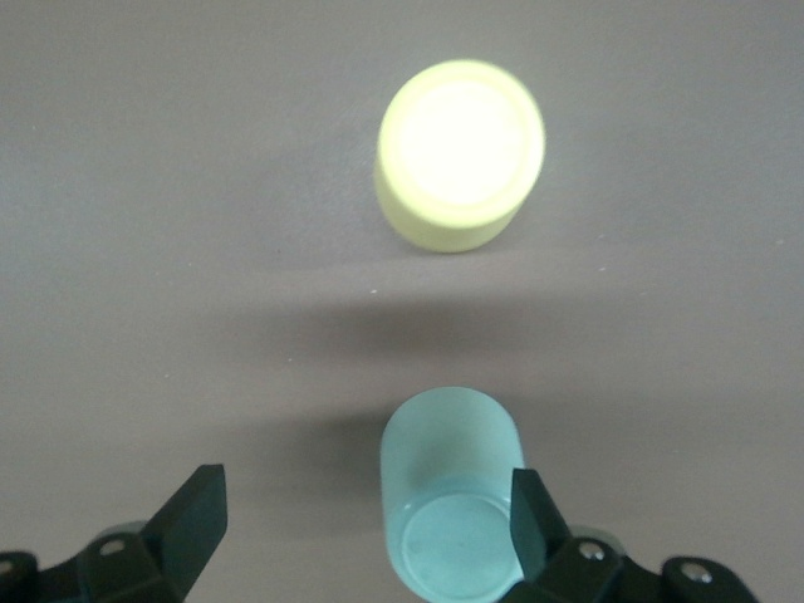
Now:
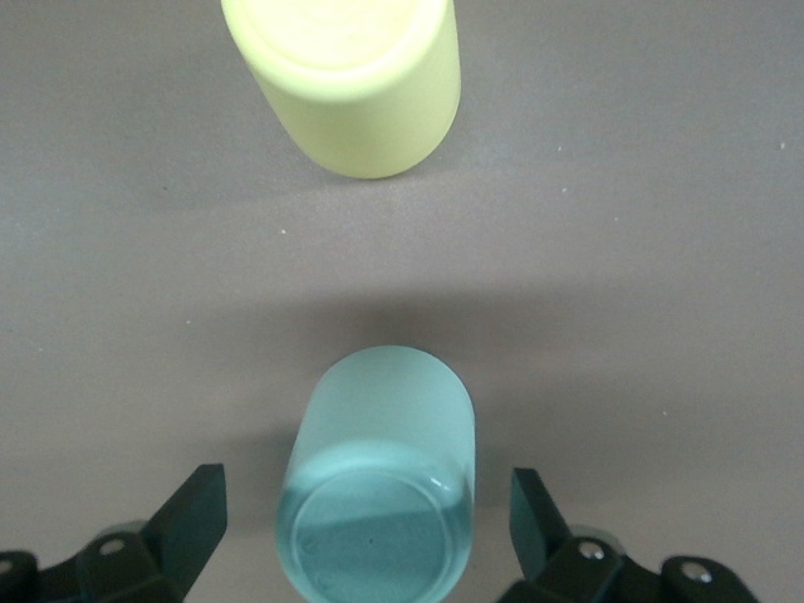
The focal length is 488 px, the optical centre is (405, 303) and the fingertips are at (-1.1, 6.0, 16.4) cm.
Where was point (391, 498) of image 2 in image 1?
[474, 512]
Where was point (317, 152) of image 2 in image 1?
[411, 236]
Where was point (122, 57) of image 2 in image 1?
[253, 145]
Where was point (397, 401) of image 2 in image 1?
[467, 434]
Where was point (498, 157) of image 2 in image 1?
[550, 241]
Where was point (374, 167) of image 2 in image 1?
[453, 247]
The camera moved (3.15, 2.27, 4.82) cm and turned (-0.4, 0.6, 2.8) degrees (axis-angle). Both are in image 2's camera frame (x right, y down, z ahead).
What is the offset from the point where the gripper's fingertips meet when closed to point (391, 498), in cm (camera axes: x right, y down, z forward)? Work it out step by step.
In image 1: (474, 512)
Lens distortion: small
Corrected for the turn = (474, 512) rotated by (0.4, -0.6, -2.8) degrees = (479, 504)
Disparity in x = 479 - 391 = 88 px
Pixels from centre = 479 - 405 = 74 px
Depth = (focal length * move right - pixels from centre * move ahead) / disparity = (488 * 3.15 - 74 * 4.82) / 88 = (1537.2 - 356.68) / 88 = 1180.52 / 88 = 13.4 cm
Right of the camera = (x - centre x) * depth / focal length = (391 - 405) * 13.4 / 488 = -0.4 cm
Down from the camera = (y - centre y) * depth / focal length = (498 - 303) * 13.4 / 488 = 5.4 cm
From the fingertips = (right, down, depth) - fingertips = (-0.4, 5.4, 13.4) - (-1.1, 6.0, 16.4) = (0.7, -0.6, -3.0) cm
Between the fingers? maybe
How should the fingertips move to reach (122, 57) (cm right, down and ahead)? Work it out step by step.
In image 1: (253, 145)
Lens distortion: small
Corrected for the turn = (253, 145) rotated by (0.4, -0.6, -2.8) degrees = (239, 148)
Disparity in x = 239 - 122 = 117 px
Pixels from centre = 239 - 405 = -166 px
Depth = (focal length * move right - pixels from centre * move ahead) / disparity = (488 * 3.15 - (-166) * 4.82) / 117 = (1537.2 - (-800.12)) / 117 = 2337.32 / 117 = 20.0 cm
Right of the camera ~ -11.7 cm
Down from the camera ~ -10.2 cm
From the fingertips = (right, down, depth) - fingertips = (-11.7, -10.2, 20.0) - (-1.1, 6.0, 16.4) = (-10.6, -16.2, 3.6) cm
Between the fingers? no
